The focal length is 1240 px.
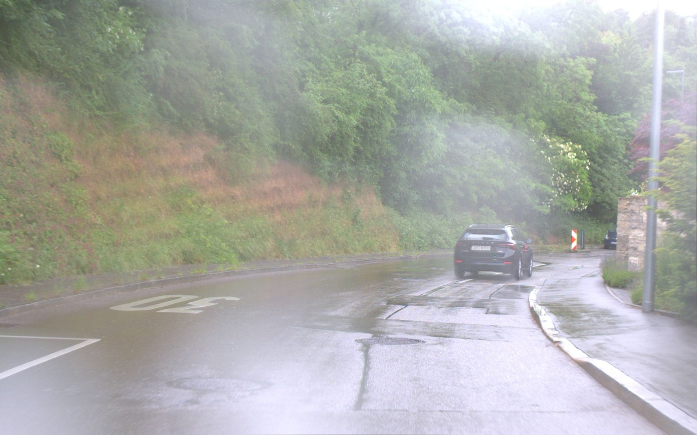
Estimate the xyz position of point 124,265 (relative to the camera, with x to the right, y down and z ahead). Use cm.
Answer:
(-458, 108, 2571)

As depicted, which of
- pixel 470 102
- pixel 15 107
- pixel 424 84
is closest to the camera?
pixel 15 107

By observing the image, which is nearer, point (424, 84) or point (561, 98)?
point (424, 84)

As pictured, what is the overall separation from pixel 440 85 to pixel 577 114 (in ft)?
75.5

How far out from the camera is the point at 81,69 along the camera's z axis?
28.8m

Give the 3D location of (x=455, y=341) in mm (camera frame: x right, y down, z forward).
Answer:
(1257, 1472, 14369)

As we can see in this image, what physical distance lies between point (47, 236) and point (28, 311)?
617 cm

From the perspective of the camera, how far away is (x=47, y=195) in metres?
23.5

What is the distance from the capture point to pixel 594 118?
74051 mm

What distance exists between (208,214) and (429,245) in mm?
21180

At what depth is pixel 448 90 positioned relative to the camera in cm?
6432

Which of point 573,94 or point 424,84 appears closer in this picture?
point 424,84

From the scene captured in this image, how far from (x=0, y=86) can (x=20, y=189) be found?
261 cm

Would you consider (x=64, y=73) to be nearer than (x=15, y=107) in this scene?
No

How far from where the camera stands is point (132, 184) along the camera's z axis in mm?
28793

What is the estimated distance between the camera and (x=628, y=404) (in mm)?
9653

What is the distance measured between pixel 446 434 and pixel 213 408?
188cm

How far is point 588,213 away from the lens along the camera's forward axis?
78534 mm

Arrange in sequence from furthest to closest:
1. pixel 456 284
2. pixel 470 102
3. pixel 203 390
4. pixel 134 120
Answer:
1. pixel 470 102
2. pixel 134 120
3. pixel 456 284
4. pixel 203 390

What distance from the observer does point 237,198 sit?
36.5 meters

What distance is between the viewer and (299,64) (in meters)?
43.9

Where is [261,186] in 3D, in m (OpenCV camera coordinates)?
(-2.64, -0.83, 38.89)

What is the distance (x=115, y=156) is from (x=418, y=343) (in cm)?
1613
